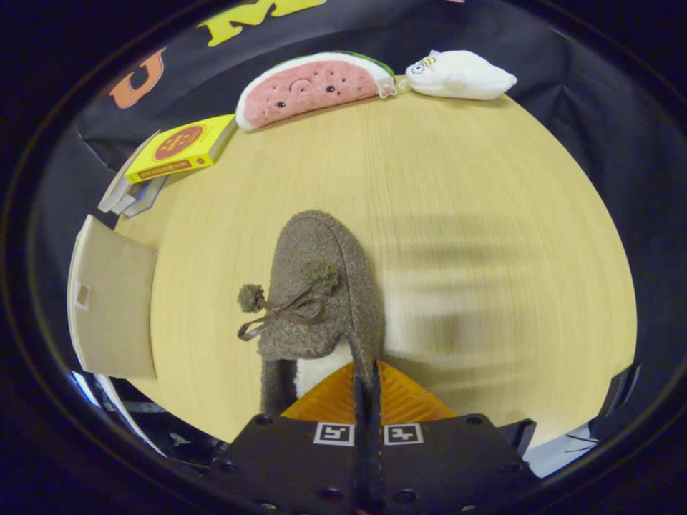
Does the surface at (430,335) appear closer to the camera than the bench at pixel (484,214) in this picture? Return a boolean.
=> true
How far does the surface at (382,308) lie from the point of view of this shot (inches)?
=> around 7.2 in
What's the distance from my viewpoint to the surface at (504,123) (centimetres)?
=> around 24.8 cm
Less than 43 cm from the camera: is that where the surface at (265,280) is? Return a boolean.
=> true
